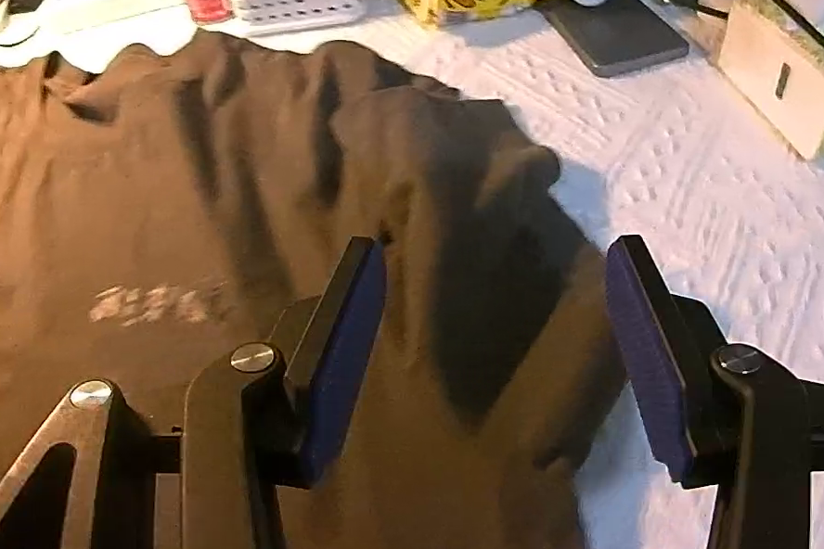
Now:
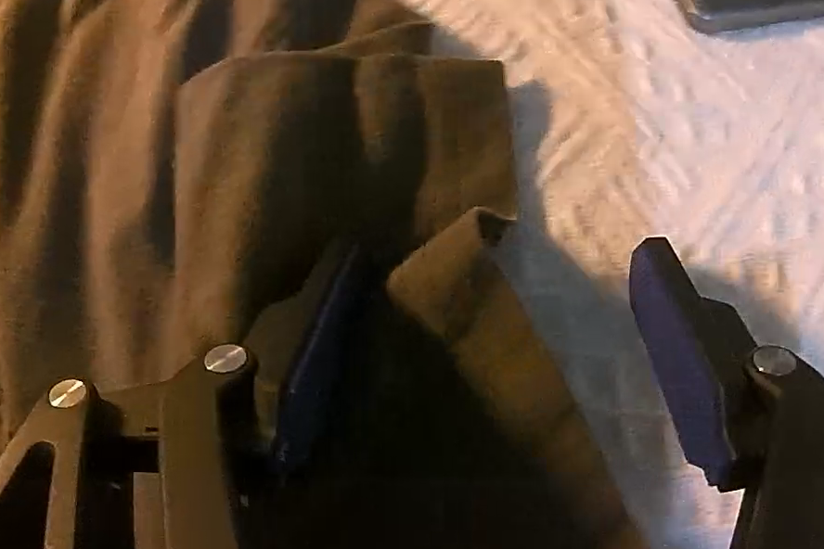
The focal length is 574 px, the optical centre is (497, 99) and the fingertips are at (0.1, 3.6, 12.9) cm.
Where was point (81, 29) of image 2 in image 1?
[224, 109]
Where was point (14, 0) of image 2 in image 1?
[170, 90]
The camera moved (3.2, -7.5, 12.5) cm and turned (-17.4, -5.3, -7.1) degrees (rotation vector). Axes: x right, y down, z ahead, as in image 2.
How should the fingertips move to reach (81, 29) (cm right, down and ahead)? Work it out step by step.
Match in image 1: (224, 109)
Lens distortion: too large to triangulate
Estimated depth ≈ 16.7 cm
Right of the camera ≈ -15.1 cm
Down from the camera ≈ -2.5 cm
From the fingertips = (right, down, depth) − fingertips = (-15.1, -2.5, 16.7) − (0.1, 3.6, 12.9) = (-15.2, -6.1, 3.8) cm
Between the fingers? no
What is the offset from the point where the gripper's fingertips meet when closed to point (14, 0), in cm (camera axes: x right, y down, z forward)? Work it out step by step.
Match in image 1: (170, 90)
Lens distortion: too large to triangulate
Estimated depth ≈ 15.4 cm
Right of the camera ≈ -17.9 cm
Down from the camera ≈ -3.7 cm
From the fingertips = (right, down, depth) − fingertips = (-17.9, -3.7, 15.4) − (0.1, 3.6, 12.9) = (-18.0, -7.3, 2.5) cm
Between the fingers? no
